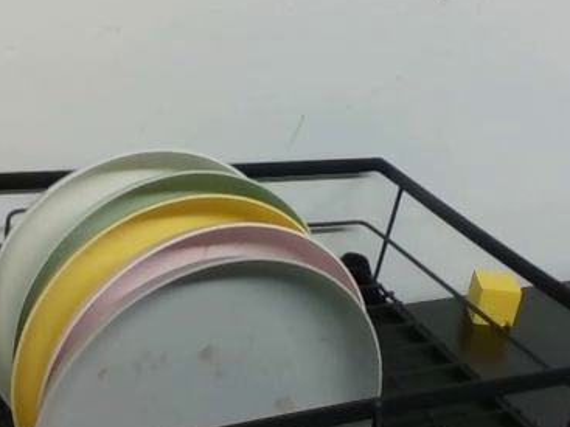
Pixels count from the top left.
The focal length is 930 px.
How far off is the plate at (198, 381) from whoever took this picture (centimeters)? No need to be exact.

49 cm

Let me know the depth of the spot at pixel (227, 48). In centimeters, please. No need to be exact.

69 cm

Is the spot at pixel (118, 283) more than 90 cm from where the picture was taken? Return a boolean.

False

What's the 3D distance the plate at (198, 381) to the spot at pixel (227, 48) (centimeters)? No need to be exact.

29 cm

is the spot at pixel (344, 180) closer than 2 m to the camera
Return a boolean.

True

